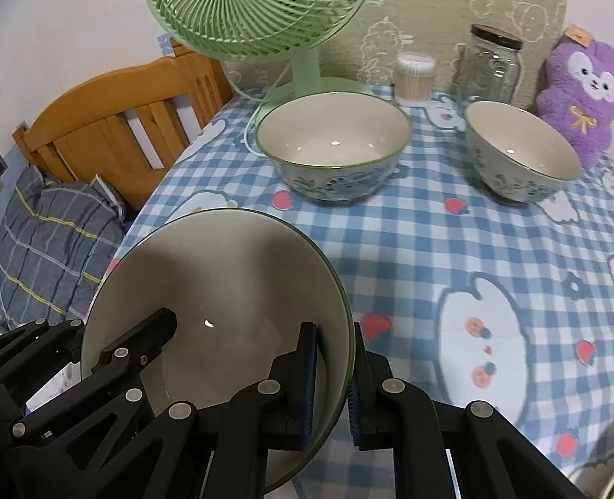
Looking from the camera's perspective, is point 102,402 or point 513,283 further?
point 513,283

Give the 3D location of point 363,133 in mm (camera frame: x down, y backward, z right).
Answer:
(-110, -251, 51)

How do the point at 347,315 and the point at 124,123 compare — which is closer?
the point at 347,315

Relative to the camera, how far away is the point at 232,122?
370mm

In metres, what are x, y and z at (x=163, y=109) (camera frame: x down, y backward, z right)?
(-0.284, -0.476, -0.295)

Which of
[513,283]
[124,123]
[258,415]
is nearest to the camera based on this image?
[258,415]

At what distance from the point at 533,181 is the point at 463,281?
0.339 feet

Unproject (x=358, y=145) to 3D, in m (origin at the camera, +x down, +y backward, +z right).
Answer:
(-0.099, -0.256, 0.048)

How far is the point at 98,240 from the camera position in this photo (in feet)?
1.976

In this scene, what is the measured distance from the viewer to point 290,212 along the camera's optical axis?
0.829 ft

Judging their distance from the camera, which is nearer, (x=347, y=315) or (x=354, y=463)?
(x=347, y=315)

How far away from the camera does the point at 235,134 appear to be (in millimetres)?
348

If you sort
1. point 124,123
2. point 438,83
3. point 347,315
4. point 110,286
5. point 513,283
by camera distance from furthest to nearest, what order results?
1. point 124,123
2. point 438,83
3. point 513,283
4. point 110,286
5. point 347,315

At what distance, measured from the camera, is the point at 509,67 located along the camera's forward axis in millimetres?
230

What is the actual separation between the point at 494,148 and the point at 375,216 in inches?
4.64

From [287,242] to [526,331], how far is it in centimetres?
18.5

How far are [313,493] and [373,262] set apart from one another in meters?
0.169

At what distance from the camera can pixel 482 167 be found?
210 mm

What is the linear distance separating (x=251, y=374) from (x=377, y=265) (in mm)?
122

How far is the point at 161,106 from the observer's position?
1.551 feet

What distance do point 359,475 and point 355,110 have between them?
29.2cm

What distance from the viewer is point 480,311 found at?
0.579 ft

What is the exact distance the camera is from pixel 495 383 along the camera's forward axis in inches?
5.69
